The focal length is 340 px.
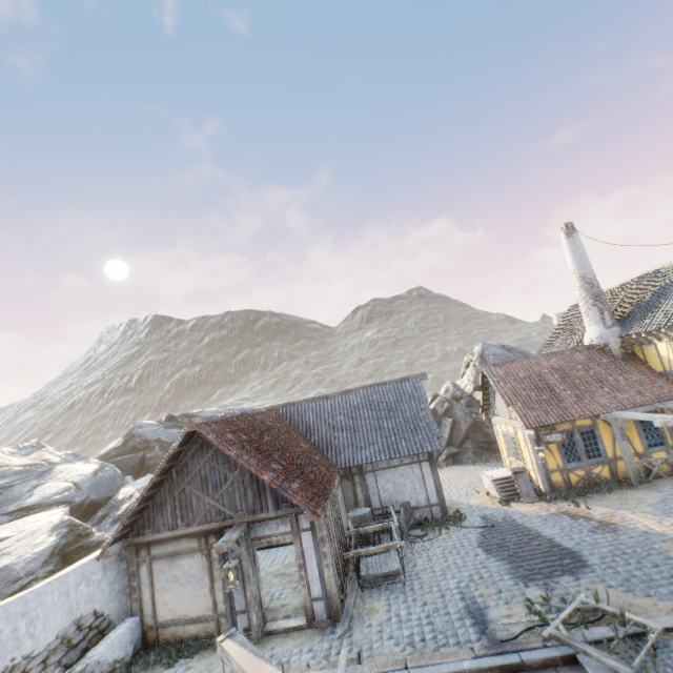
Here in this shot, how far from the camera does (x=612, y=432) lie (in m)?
14.1

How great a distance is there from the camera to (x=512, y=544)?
1106cm

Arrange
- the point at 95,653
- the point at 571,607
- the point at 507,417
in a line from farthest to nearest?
the point at 507,417, the point at 95,653, the point at 571,607

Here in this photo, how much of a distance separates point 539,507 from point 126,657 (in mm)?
14388

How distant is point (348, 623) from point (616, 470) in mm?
12506

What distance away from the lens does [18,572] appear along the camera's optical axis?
10.1 meters

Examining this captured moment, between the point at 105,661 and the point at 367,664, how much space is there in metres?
6.58

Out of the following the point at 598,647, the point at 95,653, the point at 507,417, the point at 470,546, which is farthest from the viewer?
the point at 507,417

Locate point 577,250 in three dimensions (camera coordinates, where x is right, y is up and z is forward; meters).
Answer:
(12.36, 4.39, 17.23)

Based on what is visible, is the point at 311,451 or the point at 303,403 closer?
the point at 311,451

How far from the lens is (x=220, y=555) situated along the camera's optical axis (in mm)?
9523

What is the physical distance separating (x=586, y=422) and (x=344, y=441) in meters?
10.3

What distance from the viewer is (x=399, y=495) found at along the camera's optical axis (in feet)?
46.9

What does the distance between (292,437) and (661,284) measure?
18180 millimetres

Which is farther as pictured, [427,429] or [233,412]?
[427,429]

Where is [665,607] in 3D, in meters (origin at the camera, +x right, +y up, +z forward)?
(7.12, -5.87, 7.29)

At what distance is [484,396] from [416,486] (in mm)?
6659

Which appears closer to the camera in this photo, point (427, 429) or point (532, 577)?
point (532, 577)

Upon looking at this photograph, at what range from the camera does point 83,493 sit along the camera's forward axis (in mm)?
17781

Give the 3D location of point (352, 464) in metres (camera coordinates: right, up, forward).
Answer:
(0.67, -5.25, 13.82)

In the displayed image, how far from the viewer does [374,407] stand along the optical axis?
15.7 metres

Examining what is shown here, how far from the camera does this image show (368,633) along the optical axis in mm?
8375

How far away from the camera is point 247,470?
31.4ft
